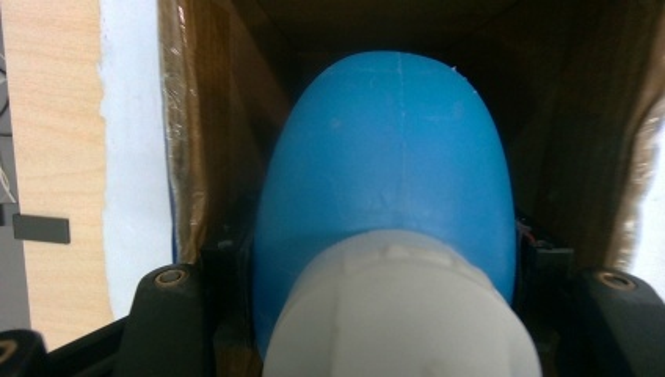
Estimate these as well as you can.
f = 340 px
Is the open cardboard box at (212,118) nearer the camera than point (60,270) is? Yes
From where this photo was taken, how far away is the blue bottle at (392,172)? Roughly is fine. Tell me briefly. It's 7 cm away.
Say the depth of point (607,230). Roughly is fine. Tell me briefly. Its depth is about 7 cm.
Which object lies further away from the lens, point (72,247) or point (294,256)? Tell me briefly. That would be point (72,247).
Tell me the distance between the camera and point (576,300). Roughly is fine. Tell me briefly. 6 cm from the camera.
